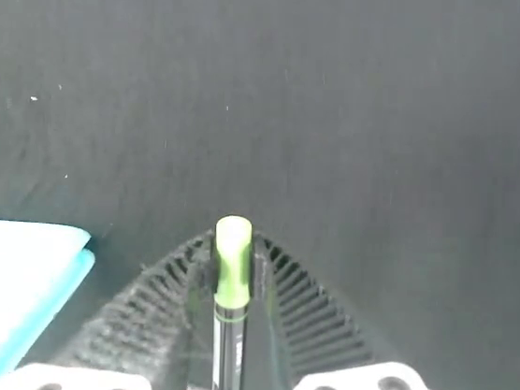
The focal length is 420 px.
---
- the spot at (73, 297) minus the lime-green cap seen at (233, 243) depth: 6.6 inches.
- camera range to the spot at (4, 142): 11.6 inches.
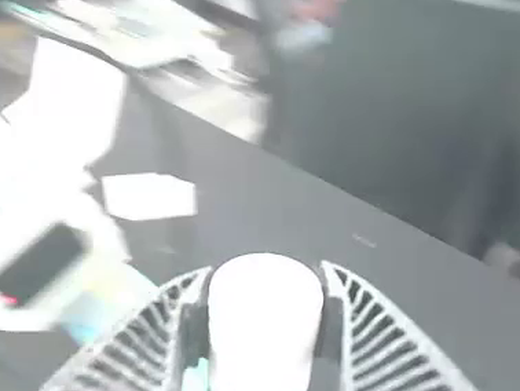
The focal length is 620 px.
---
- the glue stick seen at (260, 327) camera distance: 4.6 inches.
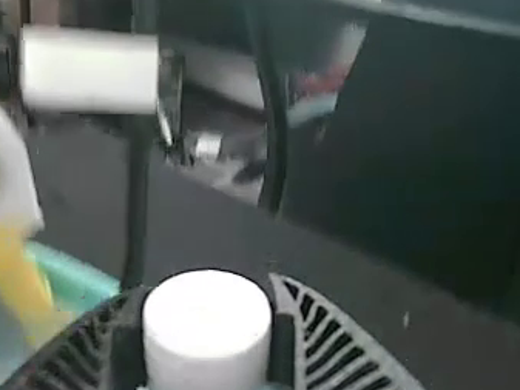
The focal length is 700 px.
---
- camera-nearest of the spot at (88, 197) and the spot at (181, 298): The spot at (181, 298).
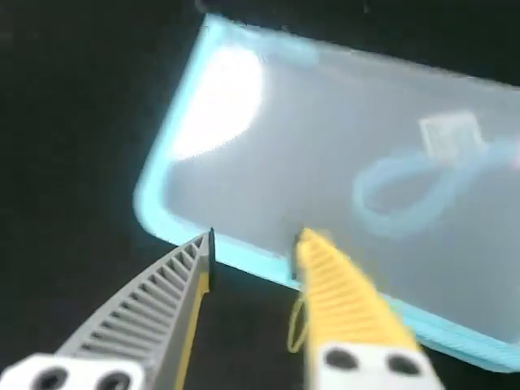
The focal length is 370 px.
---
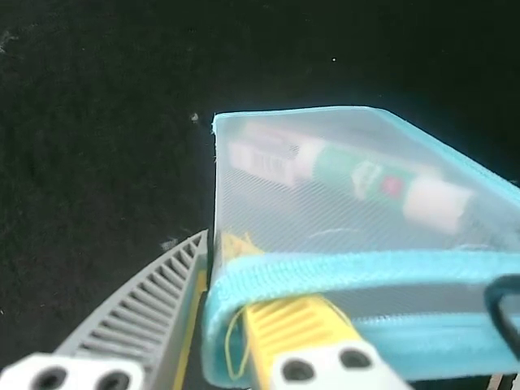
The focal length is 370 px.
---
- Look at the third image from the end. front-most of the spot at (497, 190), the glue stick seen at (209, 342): The glue stick seen at (209, 342).
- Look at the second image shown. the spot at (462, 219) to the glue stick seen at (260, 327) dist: 31.6 inches.
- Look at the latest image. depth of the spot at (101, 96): 11.8 inches.
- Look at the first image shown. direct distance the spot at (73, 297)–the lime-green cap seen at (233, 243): 8.4 inches.
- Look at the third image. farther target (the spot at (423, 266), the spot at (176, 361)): The spot at (423, 266).
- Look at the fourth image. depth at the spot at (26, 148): 8.7 inches.
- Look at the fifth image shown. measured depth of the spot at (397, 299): 4.2 inches.
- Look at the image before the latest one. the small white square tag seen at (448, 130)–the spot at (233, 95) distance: 4.7 inches.
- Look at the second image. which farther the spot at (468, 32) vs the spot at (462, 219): The spot at (462, 219).
